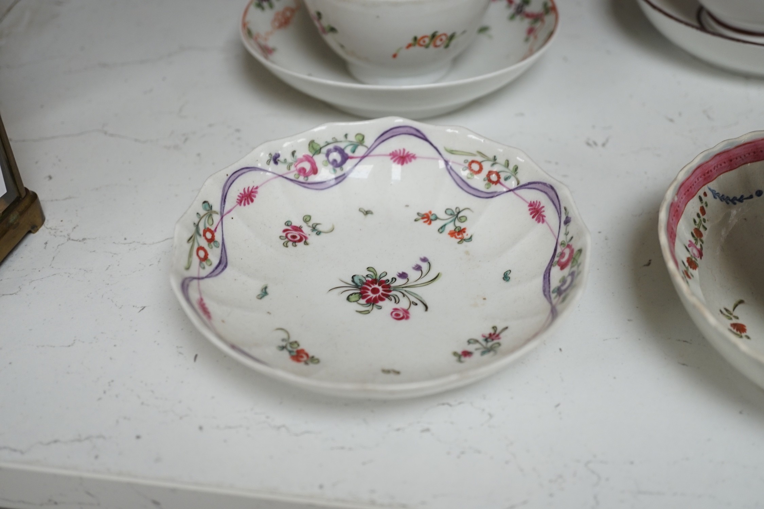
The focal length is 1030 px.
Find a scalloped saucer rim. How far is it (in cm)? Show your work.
Location: (374, 386)
Edge pixels: (173, 285), (582, 285)
Span in the image = 582 − 173 = 409 px
True span ≈ 13.2 cm
Depth = focal length × true span / span in the image = 1030 × 13.2 / 409 = 33.2 cm
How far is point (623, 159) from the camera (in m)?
0.45
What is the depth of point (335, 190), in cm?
42.7
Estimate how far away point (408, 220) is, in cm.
42.0
